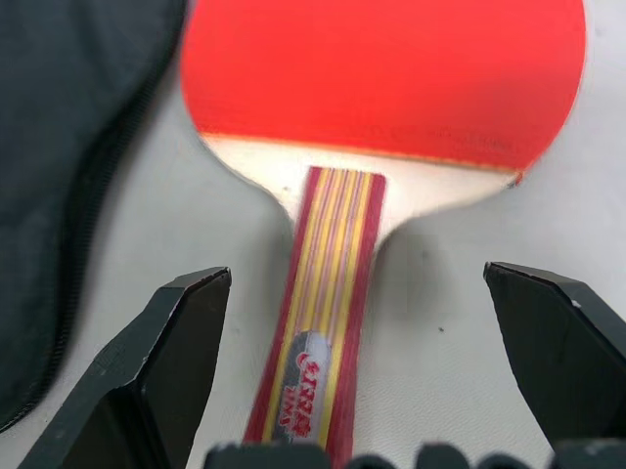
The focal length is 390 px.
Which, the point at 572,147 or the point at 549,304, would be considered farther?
the point at 572,147

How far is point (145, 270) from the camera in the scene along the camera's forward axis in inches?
5.28

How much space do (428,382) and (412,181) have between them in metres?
0.066

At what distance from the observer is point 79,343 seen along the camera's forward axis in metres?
0.129

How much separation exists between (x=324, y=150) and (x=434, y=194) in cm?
4.2

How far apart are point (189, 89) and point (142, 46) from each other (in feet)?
0.119

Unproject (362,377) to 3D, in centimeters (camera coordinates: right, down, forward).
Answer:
(1.6, 4.4, 11.7)

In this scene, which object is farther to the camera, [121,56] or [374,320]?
[121,56]

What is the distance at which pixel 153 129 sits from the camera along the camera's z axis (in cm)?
15.3

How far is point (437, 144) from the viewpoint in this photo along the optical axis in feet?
0.450

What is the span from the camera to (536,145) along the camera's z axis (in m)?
0.134

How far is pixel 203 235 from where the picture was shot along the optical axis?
137 millimetres

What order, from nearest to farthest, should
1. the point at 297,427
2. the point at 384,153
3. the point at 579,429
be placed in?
the point at 579,429 → the point at 297,427 → the point at 384,153

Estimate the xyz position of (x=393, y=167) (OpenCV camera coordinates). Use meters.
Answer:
(0.030, -0.024, 0.136)

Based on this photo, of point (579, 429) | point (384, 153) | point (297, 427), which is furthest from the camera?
point (384, 153)

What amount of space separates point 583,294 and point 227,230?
0.344ft

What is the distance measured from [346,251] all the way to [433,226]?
1.32 inches

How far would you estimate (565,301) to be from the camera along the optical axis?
7.2 centimetres

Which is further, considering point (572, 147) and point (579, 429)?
point (572, 147)

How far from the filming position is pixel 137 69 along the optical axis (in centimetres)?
16.2

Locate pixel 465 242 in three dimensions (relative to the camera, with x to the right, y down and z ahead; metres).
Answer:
(0.053, 0.003, 0.129)

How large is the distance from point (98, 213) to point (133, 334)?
93mm

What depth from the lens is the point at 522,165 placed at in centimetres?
13.2
